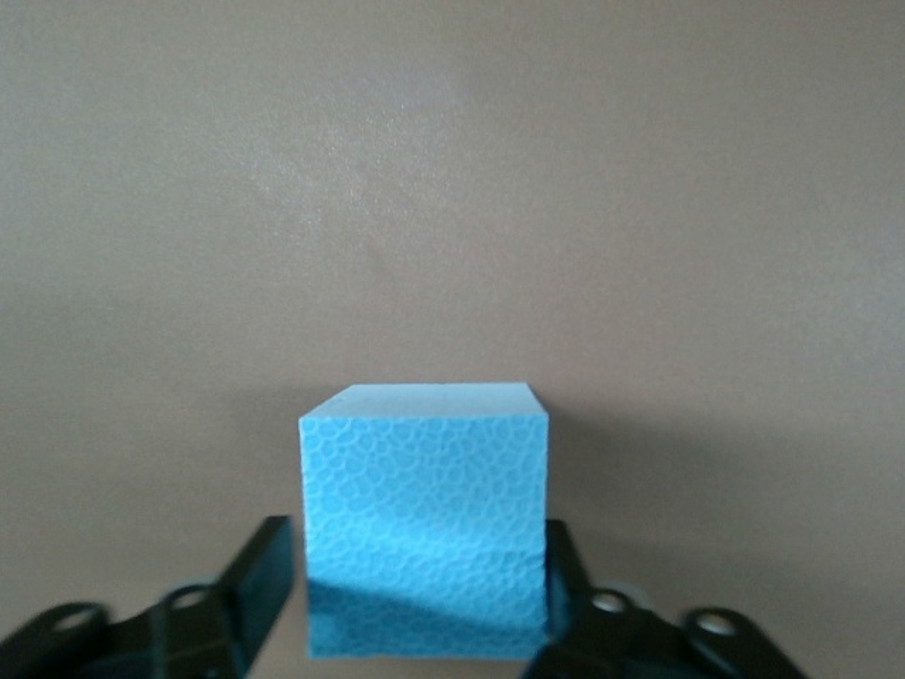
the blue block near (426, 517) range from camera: 131 mm
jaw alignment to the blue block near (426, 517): right: 3 mm, up: 22 mm
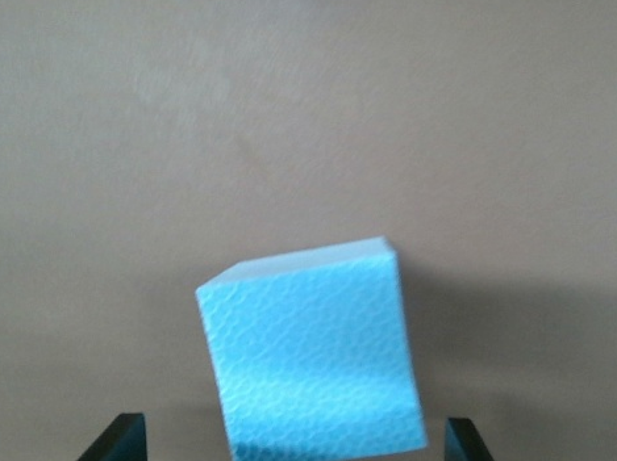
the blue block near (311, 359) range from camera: 148 mm
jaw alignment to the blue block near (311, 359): right: 4 mm, up: 27 mm
